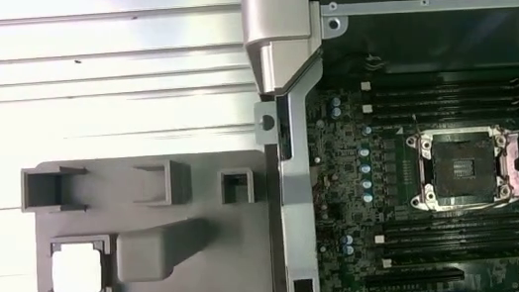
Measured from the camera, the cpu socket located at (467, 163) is 0.359 metres away.
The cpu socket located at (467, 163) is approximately 0.085 metres in width.
